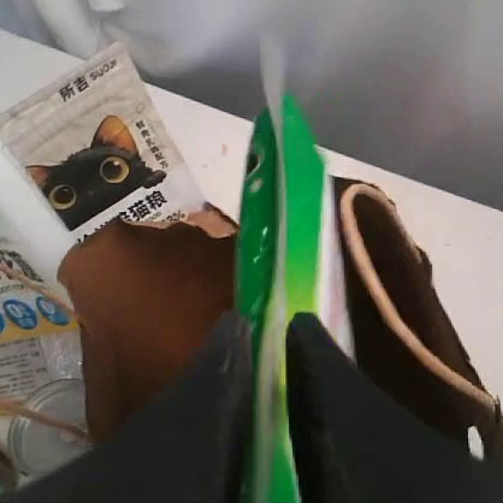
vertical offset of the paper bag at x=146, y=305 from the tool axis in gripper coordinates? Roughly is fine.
down by 10cm
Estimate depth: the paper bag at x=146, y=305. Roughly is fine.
37cm
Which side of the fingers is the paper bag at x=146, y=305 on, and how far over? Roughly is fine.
left by 7cm
